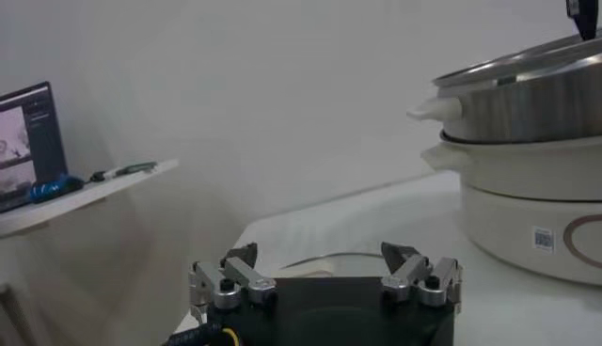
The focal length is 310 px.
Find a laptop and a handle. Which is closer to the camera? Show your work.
Laptop: at (32, 155), depth ≈ 69.1 cm
Handle: at (442, 109), depth ≈ 33.4 cm
Comparison: 33.4 < 69.1
Closer to the camera: handle
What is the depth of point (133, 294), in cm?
90.6
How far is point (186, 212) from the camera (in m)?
0.821
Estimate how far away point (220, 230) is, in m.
0.822
